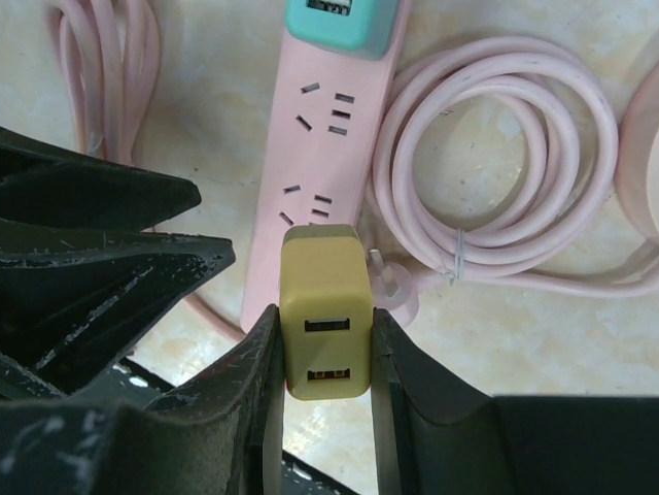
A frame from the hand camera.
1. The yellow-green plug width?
25 mm
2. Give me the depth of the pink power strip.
182 mm
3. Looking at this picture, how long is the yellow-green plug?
55 mm
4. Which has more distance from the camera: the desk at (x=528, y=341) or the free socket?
the desk
